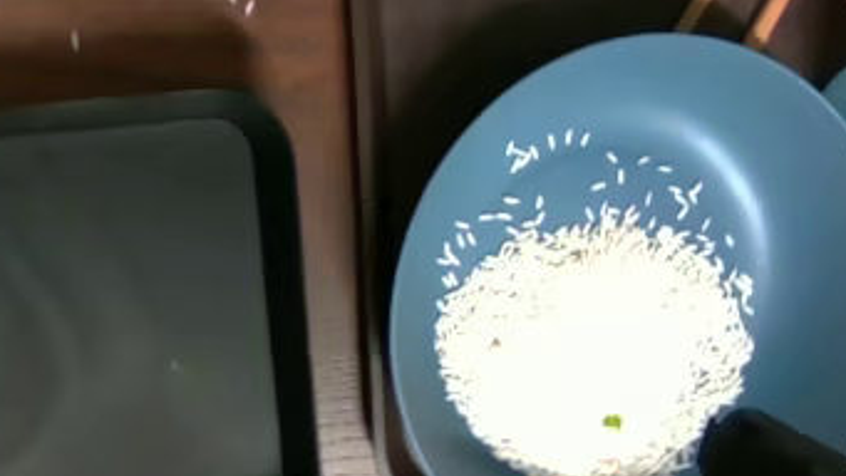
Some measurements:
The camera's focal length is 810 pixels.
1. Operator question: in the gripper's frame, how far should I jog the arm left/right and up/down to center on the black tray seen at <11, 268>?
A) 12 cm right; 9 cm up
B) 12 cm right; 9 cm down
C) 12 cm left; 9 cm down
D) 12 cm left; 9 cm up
C
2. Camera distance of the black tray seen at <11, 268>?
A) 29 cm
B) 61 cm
A
